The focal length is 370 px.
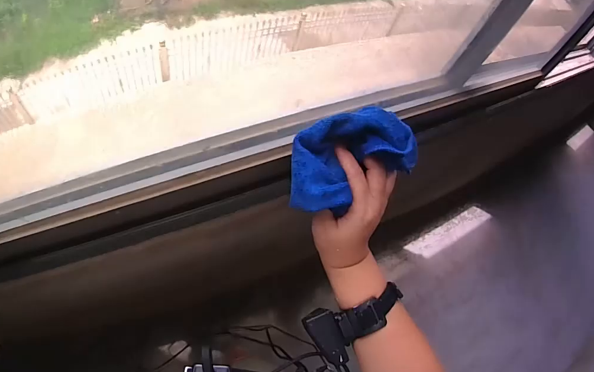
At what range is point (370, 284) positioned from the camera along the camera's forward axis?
0.389 m

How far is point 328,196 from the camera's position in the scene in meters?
0.326

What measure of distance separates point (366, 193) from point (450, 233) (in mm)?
1630

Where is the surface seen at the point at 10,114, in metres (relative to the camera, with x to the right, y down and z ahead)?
(-4.389, -1.136, 4.321)

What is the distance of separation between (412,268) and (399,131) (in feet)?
4.835

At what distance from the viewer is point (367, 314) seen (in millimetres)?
375

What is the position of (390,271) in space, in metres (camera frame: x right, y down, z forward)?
(0.451, 0.393, 1.645)

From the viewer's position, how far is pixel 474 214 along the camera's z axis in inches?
75.15

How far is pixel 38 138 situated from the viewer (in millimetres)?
374

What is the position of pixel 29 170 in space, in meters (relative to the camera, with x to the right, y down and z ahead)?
(-0.309, -0.017, 0.342)

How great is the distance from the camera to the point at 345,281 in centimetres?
39.1

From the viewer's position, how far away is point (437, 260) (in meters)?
1.699

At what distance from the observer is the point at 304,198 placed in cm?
33.0

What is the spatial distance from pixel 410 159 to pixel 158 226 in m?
0.296

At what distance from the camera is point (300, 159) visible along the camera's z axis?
0.328 metres
